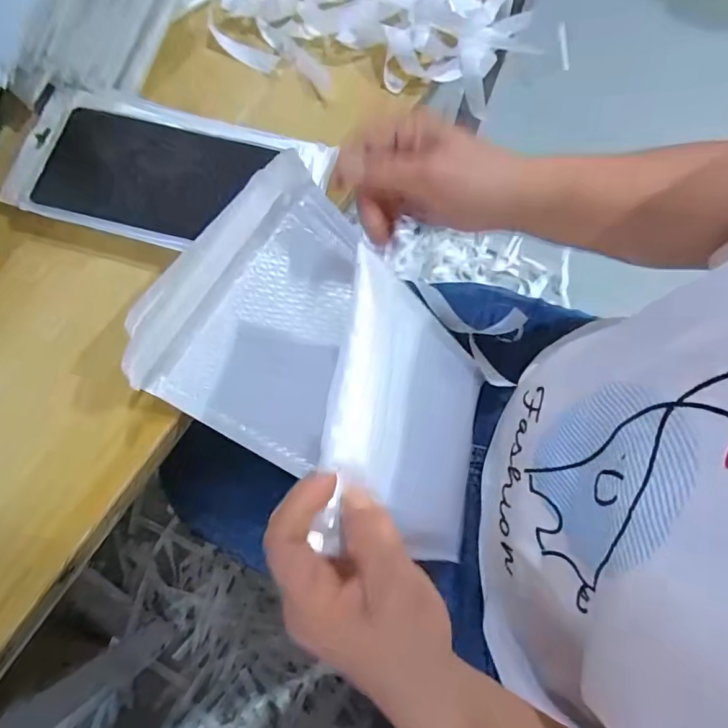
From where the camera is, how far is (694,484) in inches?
8.05

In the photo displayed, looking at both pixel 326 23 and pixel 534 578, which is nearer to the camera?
pixel 534 578

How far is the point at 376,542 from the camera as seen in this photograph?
0.733ft

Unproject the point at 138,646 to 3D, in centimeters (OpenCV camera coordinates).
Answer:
(-42.6, 53.3, 84.9)

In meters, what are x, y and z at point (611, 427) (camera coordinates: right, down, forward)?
(0.141, 0.036, 0.261)

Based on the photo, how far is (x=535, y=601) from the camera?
0.31 metres

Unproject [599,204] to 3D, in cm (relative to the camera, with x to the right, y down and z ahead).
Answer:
(16.5, -11.1, 32.2)

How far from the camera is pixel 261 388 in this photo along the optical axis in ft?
1.20

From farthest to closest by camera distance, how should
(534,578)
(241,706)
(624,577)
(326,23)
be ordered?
(241,706), (326,23), (534,578), (624,577)

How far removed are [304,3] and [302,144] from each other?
0.15 metres

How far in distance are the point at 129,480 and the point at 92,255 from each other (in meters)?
0.19

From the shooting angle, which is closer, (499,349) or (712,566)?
(712,566)

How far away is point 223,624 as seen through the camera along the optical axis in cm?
90.8

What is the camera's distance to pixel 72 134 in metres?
0.40

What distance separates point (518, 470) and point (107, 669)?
0.91m

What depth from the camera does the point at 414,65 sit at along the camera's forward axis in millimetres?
426

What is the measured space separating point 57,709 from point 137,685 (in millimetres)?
125

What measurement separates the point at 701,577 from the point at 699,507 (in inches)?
1.11

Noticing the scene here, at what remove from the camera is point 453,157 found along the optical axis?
0.953ft

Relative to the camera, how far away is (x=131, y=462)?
1.119 ft

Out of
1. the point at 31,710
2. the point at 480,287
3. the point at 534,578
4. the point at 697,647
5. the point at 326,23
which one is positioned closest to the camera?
the point at 697,647

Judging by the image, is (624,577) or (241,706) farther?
(241,706)

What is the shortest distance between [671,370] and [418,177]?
184mm
